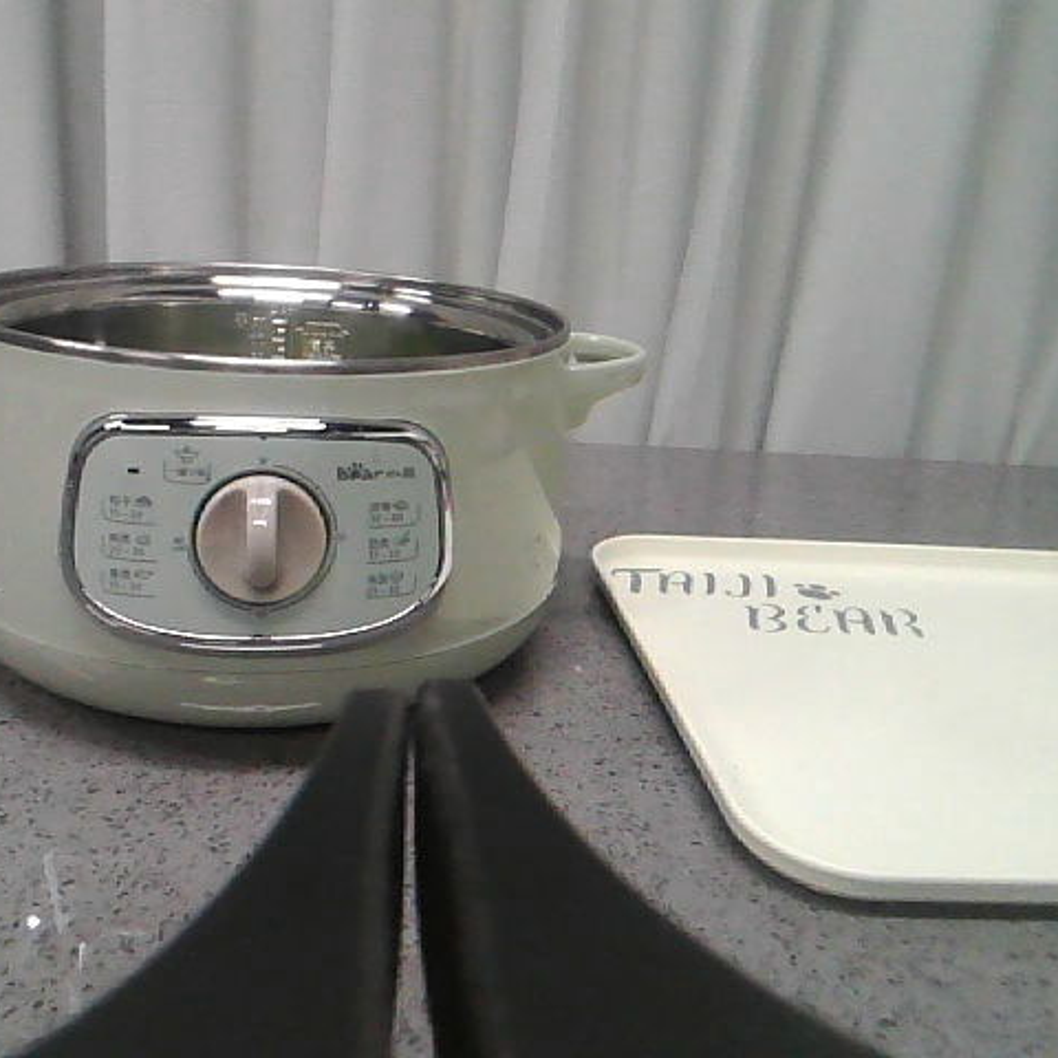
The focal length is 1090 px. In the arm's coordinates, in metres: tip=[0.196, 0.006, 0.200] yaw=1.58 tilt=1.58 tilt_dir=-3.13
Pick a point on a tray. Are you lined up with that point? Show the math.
Tray: at (904, 717)
Where the gripper would land if lowered straight down: below the picture
Error right in the picture ≈ 0.200 m
Error up in the picture ≈ 0.247 m
Picture right, in the arm's axes = (cos(yaw), sin(yaw)) = (cos(1.58), sin(1.58)) = (-0.009, 1.000)
Picture up, in the arm's axes = (-sin(yaw), cos(yaw)) = (-1.000, -0.009)
Move = error right · picture right + error up · picture up = 0.200 · (-0.009, 1.000) + 0.247 · (-1.000, -0.009) = (-0.249, 0.198) m
New position = tip + move = (0.196, 0.006) + (-0.249, 0.198) = (-0.053, 0.204) m
Length of the move = √((-0.249)² + 0.198²) = 0.318 m
Lined up (within 0.02 m)? 0.318 ≥ 0.02, so no
